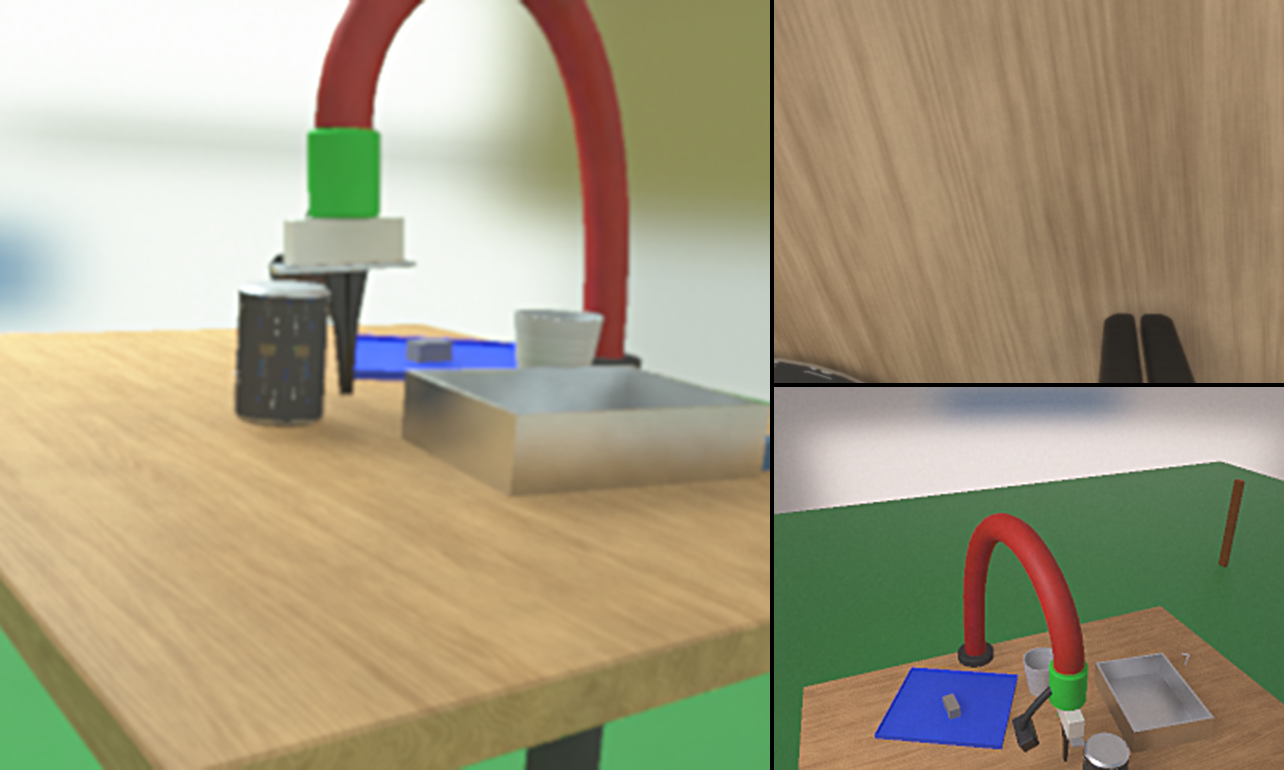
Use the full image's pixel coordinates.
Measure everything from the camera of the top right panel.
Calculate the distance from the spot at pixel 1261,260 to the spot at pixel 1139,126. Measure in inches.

1.5 inches

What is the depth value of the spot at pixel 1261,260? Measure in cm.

11.4 centimeters

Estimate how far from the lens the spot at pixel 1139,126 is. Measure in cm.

10.3 centimeters

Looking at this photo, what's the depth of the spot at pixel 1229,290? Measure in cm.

11.7 centimeters

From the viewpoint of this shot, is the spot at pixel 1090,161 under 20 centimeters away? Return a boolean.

true

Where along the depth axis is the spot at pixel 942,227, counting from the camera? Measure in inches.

4.4 inches

